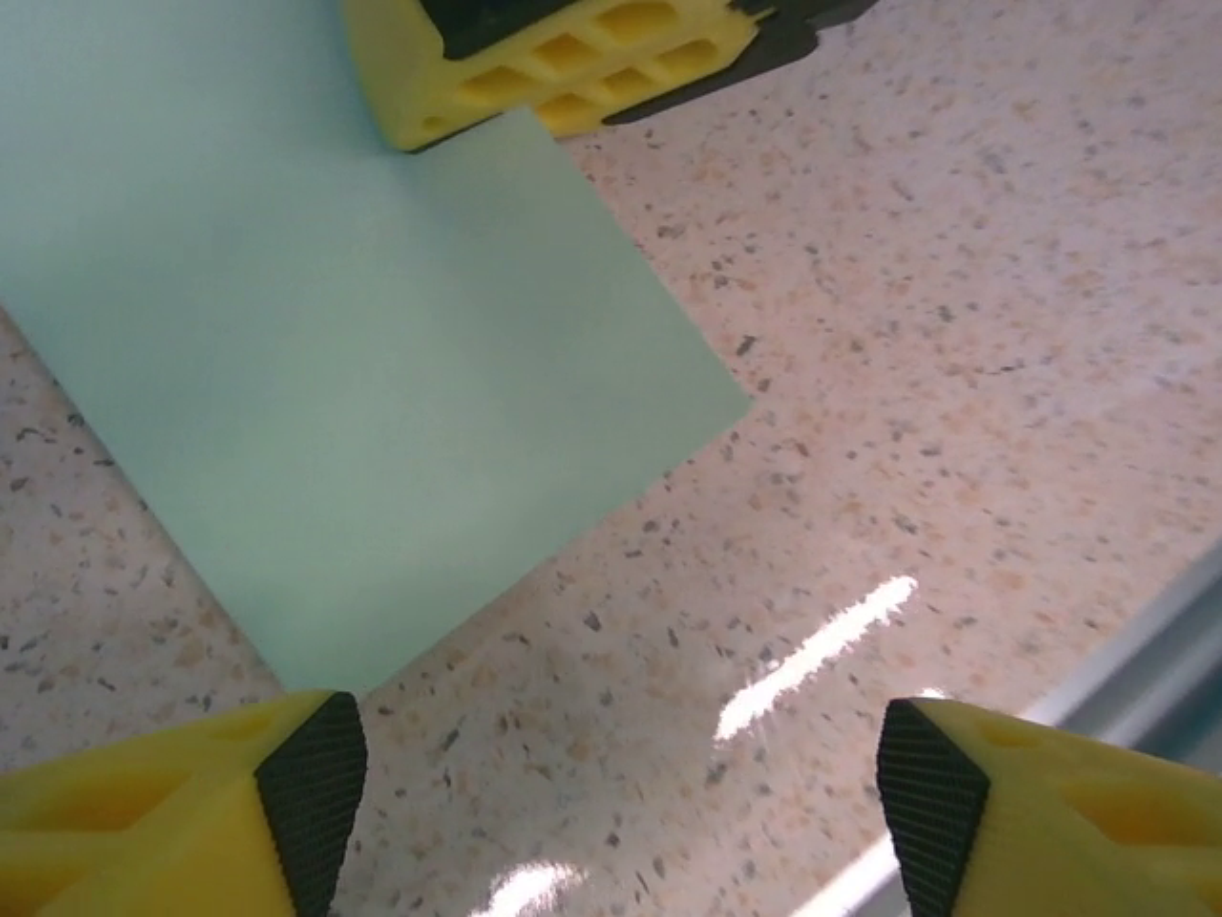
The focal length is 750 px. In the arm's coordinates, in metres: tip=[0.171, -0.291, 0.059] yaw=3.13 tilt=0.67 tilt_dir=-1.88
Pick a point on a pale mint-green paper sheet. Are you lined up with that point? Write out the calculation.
Pale mint-green paper sheet: pixel (375, 371)
Going straight down, the gripper lands at: (565, 680)
Gap right in the image ~ -0.037 m
Gap up in the image ~ 0.056 m
Image right, in the arm's axes = (cos(yaw), sin(yaw)) = (cos(3.13), sin(3.13)) = (-1.000, 0.012)
Image up, in the arm's axes = (-sin(yaw), cos(yaw)) = (-0.012, -1.000)
Move = gap right * image right + gap up * image up = -0.037 * (-1.000, 0.012) + 0.056 * (-0.012, -1.000) = (0.036, -0.056) m
New position = tip + move = (0.171, -0.291) + (0.036, -0.056) = (0.207, -0.347) m
Length of the move = sqrt(0.036**2 + (-0.056)**2) = 0.067 m
Lined up (within 0.02 m)? 0.067 >= 0.02, so no
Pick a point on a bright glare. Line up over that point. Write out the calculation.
Bright glare: pixel (846, 629)
Going straight down, the gripper lands at: (565, 680)
Gap right in the image ~ 0.058 m
Gap up in the image ~ 0.009 m
Image right, in the arm's axes = (cos(yaw), sin(yaw)) = (cos(3.13), sin(3.13)) = (-1.000, 0.012)
Image up, in the arm's axes = (-sin(yaw), cos(yaw)) = (-0.012, -1.000)
Move = gap right * image right + gap up * image up = 0.058 * (-1.000, 0.012) + 0.009 * (-0.012, -1.000) = (-0.058, -0.008) m
New position = tip + move = (0.171, -0.291) + (-0.058, -0.008) = (0.113, -0.299) m
Length of the move = sqrt((-0.058)**2 + (-0.008)**2) = 0.059 m
Lined up before the move (within 0.02 m)? 0.059 >= 0.02, so no
